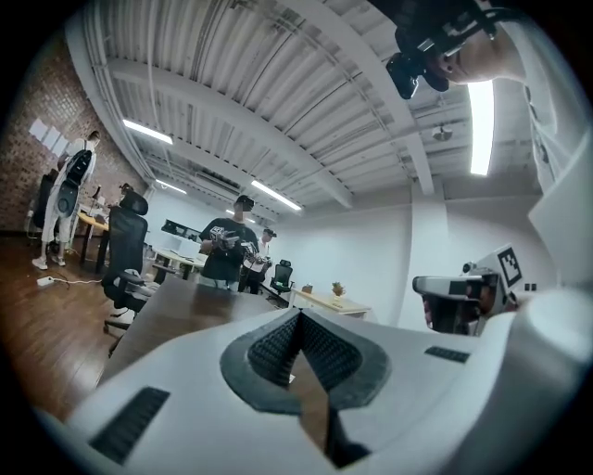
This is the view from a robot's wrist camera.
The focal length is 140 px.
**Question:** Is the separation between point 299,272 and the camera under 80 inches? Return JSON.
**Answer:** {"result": false}

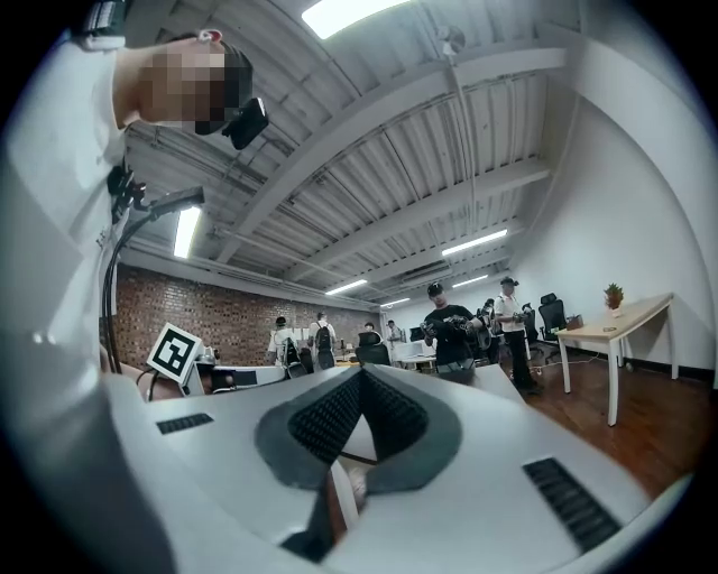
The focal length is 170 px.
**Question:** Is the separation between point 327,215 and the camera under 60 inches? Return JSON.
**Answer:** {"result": false}

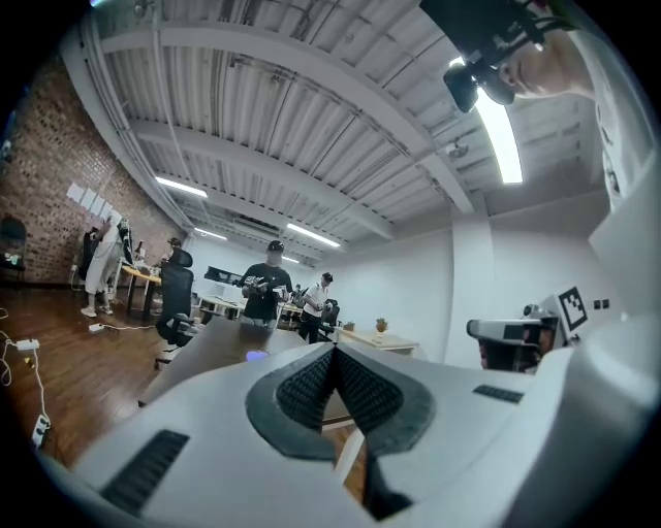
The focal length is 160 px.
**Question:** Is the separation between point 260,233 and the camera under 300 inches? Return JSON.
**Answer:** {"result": true}

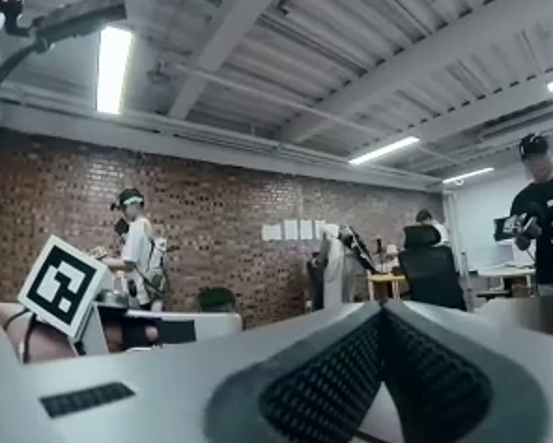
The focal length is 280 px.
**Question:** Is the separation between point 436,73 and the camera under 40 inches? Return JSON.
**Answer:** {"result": false}

